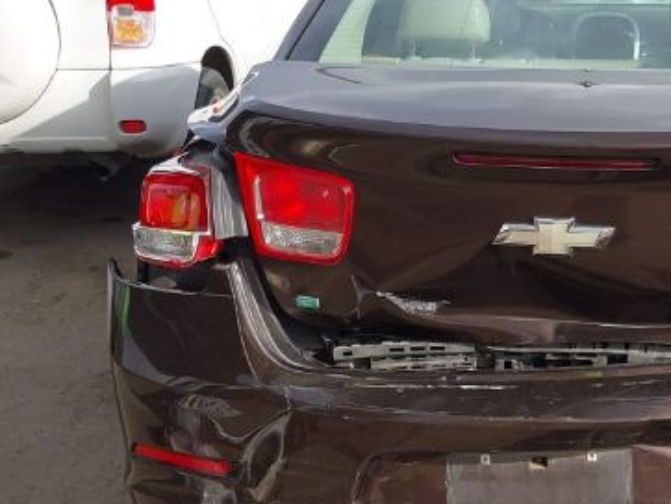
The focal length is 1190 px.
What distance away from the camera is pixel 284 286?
8.01 feet

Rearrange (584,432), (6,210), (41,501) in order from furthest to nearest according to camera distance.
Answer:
(6,210)
(41,501)
(584,432)

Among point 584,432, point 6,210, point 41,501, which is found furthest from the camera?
point 6,210

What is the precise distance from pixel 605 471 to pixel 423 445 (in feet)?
1.13

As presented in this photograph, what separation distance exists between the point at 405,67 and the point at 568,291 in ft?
2.59

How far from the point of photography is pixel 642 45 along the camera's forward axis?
2936 mm

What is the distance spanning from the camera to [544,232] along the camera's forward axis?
2233mm

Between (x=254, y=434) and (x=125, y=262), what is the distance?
3533mm

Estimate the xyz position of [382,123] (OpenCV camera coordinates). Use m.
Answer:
(0.09, -0.25, 2.35)

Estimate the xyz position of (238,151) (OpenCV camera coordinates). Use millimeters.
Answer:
(-197, -209, 2493)

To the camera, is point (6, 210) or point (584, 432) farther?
point (6, 210)

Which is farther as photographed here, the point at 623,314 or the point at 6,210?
the point at 6,210

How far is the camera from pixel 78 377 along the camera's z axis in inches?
174

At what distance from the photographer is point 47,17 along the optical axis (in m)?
5.36

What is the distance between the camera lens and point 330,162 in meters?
2.36

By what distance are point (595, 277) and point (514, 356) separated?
0.23 metres

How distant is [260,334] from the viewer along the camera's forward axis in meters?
2.41

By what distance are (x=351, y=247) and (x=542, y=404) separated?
49 cm

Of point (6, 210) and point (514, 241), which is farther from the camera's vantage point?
point (6, 210)

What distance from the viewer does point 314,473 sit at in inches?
91.3

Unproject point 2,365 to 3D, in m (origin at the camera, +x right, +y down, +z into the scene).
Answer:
(-1.21, 0.42, 4.56)

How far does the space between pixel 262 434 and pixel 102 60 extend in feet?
11.5

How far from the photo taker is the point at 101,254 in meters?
5.84
